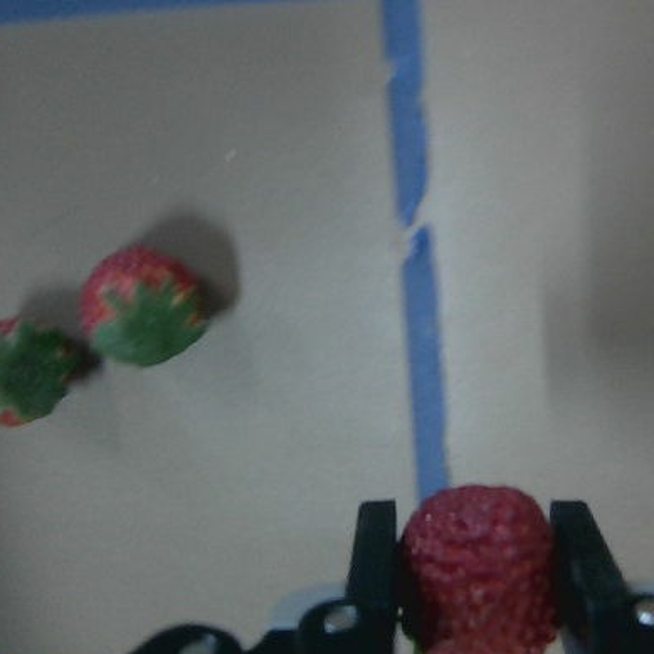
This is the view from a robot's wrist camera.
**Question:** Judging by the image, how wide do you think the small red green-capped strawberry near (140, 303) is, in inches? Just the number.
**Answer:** 1.2

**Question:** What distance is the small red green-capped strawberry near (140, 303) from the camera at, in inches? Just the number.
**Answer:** 7.9

